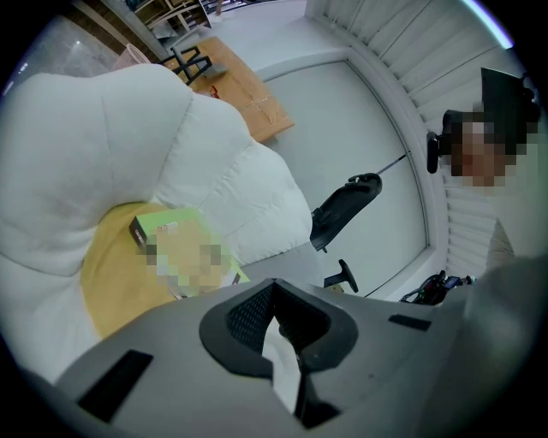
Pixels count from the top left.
Is it the spot at pixel x=246, y=156 or the spot at pixel x=283, y=178 that's farther from the camera?
the spot at pixel x=283, y=178
is the spot at pixel x=189, y=149 closer than 100 millimeters to the camera
Yes or no?
no
Find the distance between the spot at pixel x=207, y=160 and the camera. I need it in mm.
266 millimeters
Quick one: depth of the spot at pixel x=295, y=266? I need it in mm.
402 millimeters
Measure the straight-line distance from the spot at pixel x=193, y=122 to the spot at pixel x=283, y=178. I need it in mm.
303 millimeters
Is the distance from the camera to the spot at pixel x=193, y=122 greater than the distance to the spot at pixel x=308, y=245? Yes or no?
no
